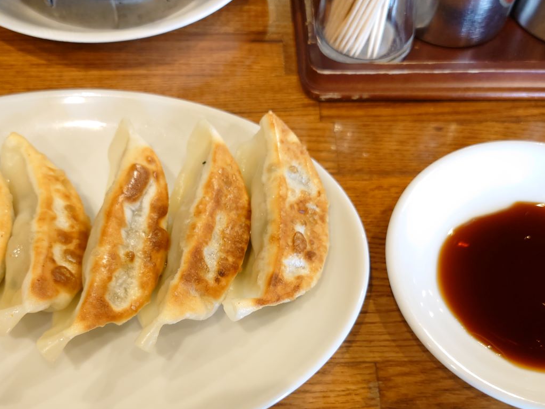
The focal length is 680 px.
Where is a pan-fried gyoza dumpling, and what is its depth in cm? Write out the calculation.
Pixel: (119, 244)
Edges: (53, 359), (151, 148)
Size in pixels = sqrt((151 - 53)^2 + (359 - 148)^2) = 233 px
Real size: about 7.7 cm
Distance = focal length * real size / size in pixels = 680 * 7.7 / 233 = 22.5 cm
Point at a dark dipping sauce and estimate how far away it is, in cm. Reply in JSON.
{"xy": [538, 289], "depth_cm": 23.9}
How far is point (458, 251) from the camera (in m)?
0.246
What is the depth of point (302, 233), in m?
0.227
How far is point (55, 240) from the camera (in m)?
0.224
